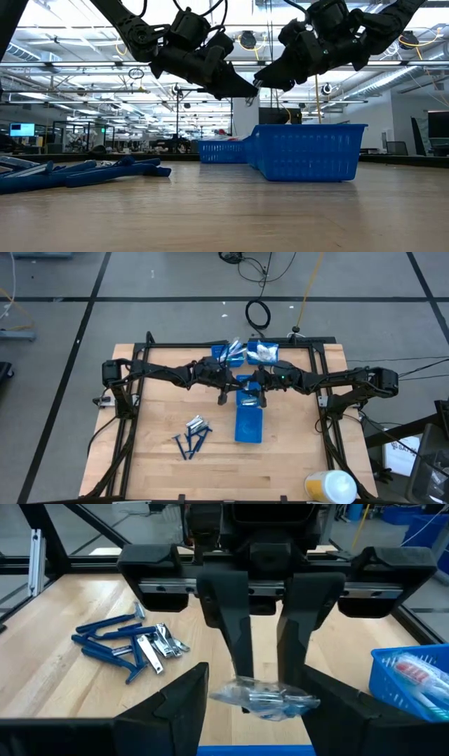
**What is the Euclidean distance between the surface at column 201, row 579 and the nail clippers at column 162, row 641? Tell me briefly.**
Approximately 25.2 centimetres.

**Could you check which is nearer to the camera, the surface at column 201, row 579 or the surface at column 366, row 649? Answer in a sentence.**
The surface at column 201, row 579 is closer to the camera.

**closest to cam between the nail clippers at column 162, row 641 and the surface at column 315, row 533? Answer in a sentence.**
The surface at column 315, row 533 is in front.

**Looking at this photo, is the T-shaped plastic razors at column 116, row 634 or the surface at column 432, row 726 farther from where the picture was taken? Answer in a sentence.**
My answer is the T-shaped plastic razors at column 116, row 634.

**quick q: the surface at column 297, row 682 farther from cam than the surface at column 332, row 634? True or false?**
false

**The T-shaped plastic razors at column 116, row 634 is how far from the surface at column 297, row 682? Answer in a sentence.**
I get 35.0 centimetres.

